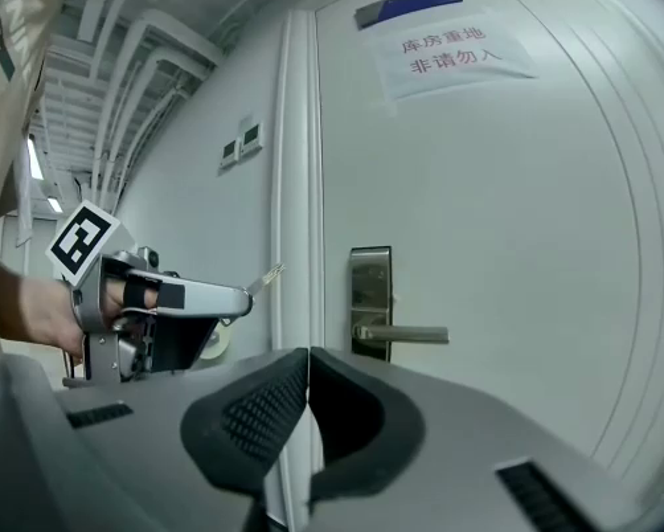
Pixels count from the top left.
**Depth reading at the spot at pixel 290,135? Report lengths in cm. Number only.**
39.9

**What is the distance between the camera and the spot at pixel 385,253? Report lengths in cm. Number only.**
32.8

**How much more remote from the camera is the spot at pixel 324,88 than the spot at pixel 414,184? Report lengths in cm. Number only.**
7.5

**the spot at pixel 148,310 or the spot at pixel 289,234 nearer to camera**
spot at pixel 148,310

